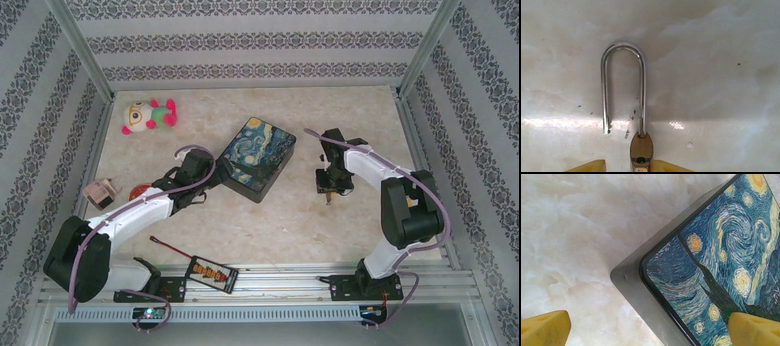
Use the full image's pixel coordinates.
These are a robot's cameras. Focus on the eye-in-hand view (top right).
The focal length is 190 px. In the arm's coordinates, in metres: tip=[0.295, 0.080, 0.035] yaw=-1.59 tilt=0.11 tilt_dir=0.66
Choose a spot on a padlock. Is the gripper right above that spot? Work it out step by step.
Padlock: pixel (640, 166)
Where the gripper would land: (629, 160)
Error right in the image ≈ 0.006 m
Error up in the image ≈ 0.000 m
Image right, in the arm's axes = (cos(yaw), sin(yaw)) = (cos(-1.59), sin(-1.59)) = (-0.019, -1.000)
Image up, in the arm's axes = (-sin(yaw), cos(yaw)) = (1.000, -0.019)
Move = error right · image right + error up · image up = 0.006 · (-0.019, -1.000) + 0.000 · (1.000, -0.019) = (0.000, -0.006) m
Target = tip + move = (0.295, 0.080) + (0.000, -0.006) = (0.295, 0.074) m
Length of the move = √(0.000² + (-0.006)²) = 0.006 m
Lined up (within 0.02 m)? 0.006 < 0.02, so yes
